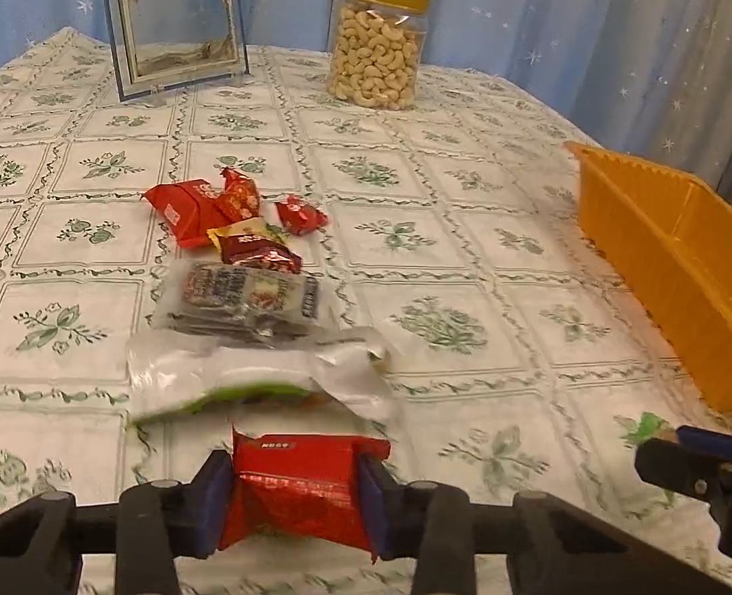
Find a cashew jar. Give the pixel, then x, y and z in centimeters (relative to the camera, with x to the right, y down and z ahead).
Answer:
(377,50), at (1.9, -26.4, 49.5)

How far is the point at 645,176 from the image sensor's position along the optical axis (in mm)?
426

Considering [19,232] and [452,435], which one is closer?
[452,435]

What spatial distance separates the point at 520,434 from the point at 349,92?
42.5 cm

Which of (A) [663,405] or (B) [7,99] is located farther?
(B) [7,99]

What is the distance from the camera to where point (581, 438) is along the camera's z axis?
23.6cm

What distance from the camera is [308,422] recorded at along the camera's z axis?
0.210 meters

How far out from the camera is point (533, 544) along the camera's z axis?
2.97 inches

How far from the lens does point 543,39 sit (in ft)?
2.922

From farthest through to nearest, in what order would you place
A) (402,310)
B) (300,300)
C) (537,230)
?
(537,230) → (402,310) → (300,300)

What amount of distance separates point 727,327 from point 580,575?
0.855ft

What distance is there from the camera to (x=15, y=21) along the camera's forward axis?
1.898ft

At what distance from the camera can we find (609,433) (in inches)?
9.52

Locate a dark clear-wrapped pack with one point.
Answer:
(242, 292)

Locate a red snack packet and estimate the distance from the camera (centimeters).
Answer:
(293, 508), 12.7 centimeters

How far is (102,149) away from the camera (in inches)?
14.00

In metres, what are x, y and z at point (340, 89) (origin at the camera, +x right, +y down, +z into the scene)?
(-0.023, -0.232, 0.530)

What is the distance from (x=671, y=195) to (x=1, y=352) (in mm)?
569

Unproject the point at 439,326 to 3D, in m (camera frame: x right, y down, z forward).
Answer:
(0.041, 0.016, 0.277)

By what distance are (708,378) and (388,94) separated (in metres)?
0.420
